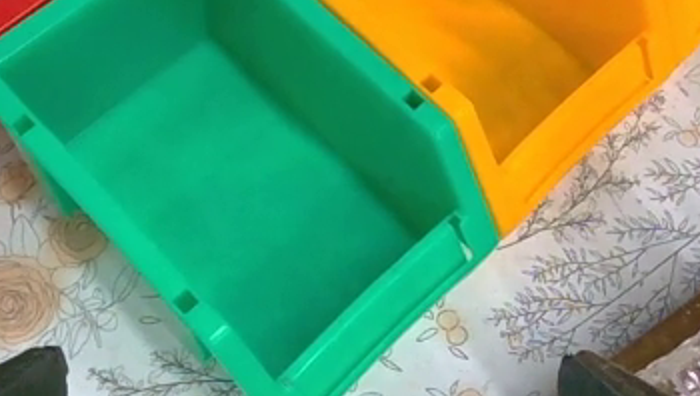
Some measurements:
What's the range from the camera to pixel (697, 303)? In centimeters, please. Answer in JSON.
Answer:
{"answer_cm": 35.3}
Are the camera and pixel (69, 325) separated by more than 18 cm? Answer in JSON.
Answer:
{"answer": true}
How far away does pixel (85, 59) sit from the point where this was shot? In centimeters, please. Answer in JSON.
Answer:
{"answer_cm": 35.2}
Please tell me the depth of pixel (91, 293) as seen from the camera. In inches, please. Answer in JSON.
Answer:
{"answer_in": 14.3}
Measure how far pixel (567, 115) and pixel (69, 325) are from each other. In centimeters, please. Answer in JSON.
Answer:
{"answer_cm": 22.7}
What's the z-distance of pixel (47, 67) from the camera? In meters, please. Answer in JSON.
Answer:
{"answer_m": 0.335}
